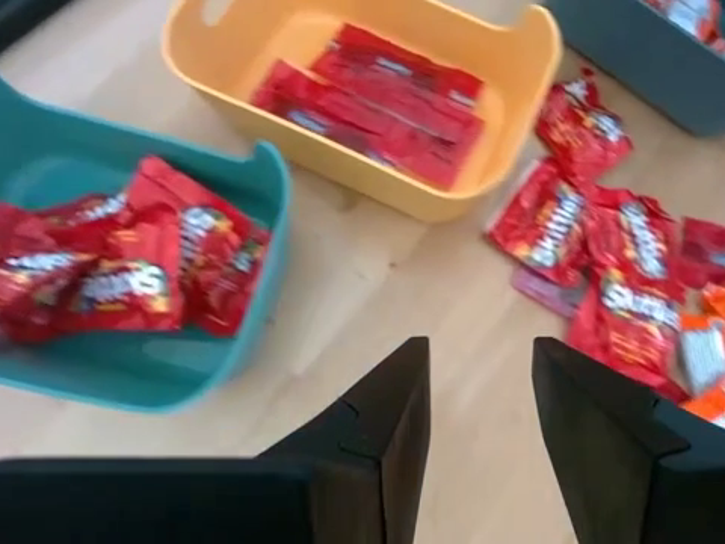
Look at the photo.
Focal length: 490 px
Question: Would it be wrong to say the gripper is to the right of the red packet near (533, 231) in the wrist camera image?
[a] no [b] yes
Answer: b

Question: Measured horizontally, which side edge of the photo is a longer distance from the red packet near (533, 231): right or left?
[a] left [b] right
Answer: a

